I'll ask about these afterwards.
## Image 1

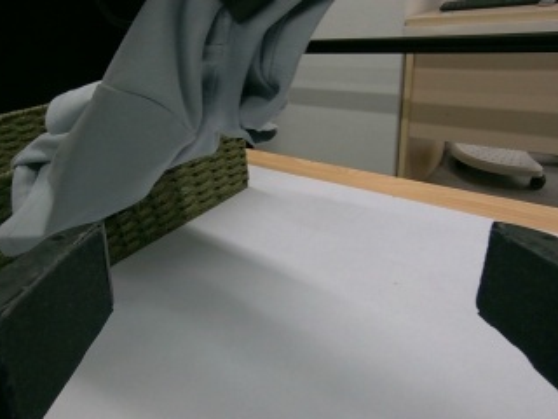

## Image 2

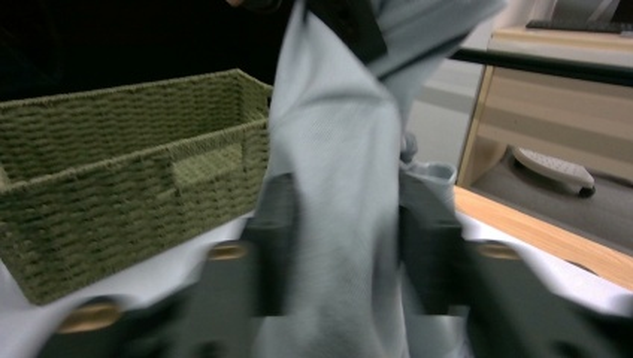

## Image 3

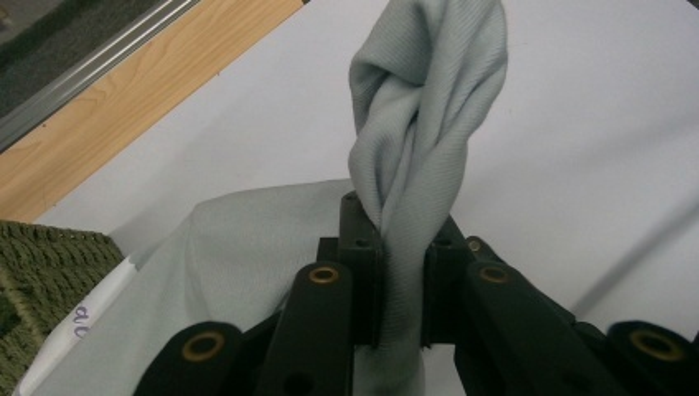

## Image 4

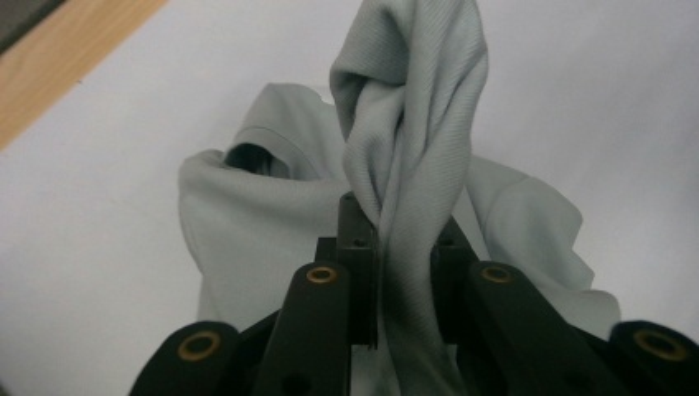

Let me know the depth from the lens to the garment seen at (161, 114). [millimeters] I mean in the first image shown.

about 231 millimeters

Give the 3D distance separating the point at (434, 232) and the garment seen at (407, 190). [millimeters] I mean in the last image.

about 11 millimeters

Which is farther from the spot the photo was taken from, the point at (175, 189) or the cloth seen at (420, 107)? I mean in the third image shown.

the point at (175, 189)

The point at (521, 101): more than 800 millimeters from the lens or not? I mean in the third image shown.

no

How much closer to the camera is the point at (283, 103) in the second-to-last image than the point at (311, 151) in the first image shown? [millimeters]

1317 millimeters

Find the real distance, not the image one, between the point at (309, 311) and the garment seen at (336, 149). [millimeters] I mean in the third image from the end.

about 45 millimeters

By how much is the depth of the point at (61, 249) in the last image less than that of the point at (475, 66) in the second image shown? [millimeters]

1005 millimeters

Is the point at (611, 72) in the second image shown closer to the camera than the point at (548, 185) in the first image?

yes

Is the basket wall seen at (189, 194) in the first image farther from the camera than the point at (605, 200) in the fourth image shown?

yes

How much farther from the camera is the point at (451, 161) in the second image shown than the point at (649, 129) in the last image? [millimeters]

1216 millimeters

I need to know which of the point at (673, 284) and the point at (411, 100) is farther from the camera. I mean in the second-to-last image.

the point at (673, 284)

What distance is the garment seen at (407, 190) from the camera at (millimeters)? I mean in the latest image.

about 85 millimeters

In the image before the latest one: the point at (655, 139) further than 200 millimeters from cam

yes

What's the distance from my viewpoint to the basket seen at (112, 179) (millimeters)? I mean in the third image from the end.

about 295 millimeters

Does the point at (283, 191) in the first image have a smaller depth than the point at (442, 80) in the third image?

no

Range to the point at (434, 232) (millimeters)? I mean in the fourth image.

about 84 millimeters

